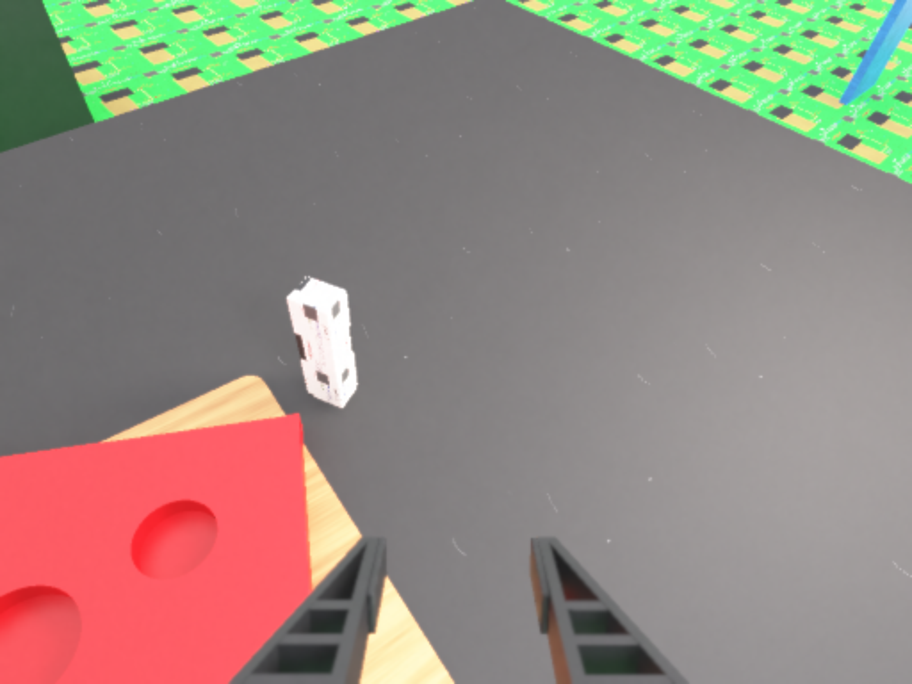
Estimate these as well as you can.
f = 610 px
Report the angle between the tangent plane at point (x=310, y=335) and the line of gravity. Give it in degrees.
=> 0
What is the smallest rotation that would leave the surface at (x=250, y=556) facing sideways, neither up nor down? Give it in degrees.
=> 90
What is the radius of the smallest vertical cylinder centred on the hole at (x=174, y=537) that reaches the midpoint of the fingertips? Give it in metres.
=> 0.15
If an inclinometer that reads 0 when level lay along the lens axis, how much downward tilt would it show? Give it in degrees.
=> 49
